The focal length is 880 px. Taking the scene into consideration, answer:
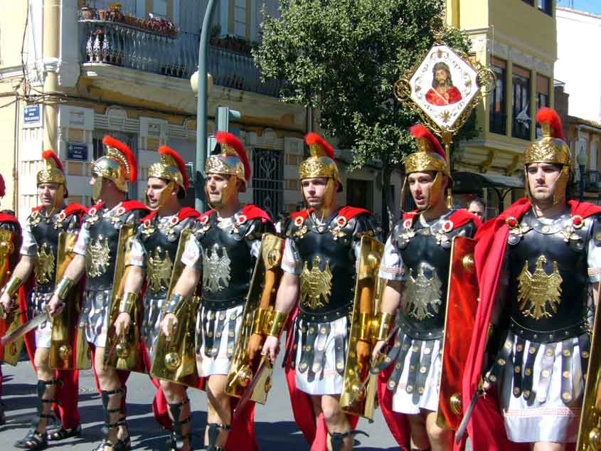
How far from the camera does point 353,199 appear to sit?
2441 centimetres

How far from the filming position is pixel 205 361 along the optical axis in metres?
6.09

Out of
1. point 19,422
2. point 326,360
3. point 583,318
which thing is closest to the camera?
point 583,318

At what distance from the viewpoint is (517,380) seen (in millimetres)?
4637

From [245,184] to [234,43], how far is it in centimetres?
1437

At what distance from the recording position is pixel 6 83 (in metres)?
16.8

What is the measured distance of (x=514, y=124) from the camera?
92.4 ft

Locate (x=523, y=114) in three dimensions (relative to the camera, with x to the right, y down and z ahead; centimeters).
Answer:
(695, -345, 2762)

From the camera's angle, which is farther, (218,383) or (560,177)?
(218,383)

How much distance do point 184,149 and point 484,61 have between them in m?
10.6

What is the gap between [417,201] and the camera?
5.35 metres

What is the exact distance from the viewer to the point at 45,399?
7.33 metres

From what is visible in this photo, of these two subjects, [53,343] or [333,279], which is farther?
[53,343]

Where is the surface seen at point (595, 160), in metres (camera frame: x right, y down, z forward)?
(12.95, -2.86, 38.81)

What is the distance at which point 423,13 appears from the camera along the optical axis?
1944cm

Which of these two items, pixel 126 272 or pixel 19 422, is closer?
pixel 126 272

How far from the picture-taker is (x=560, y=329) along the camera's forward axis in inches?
180

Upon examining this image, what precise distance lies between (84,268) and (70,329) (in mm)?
571

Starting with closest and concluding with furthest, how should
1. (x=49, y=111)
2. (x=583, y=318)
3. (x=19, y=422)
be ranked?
1. (x=583, y=318)
2. (x=19, y=422)
3. (x=49, y=111)

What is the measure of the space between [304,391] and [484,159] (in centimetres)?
2242

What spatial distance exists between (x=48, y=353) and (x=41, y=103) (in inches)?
384

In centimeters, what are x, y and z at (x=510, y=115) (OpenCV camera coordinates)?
(653, -342, 2753)

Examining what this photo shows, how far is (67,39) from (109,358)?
431 inches
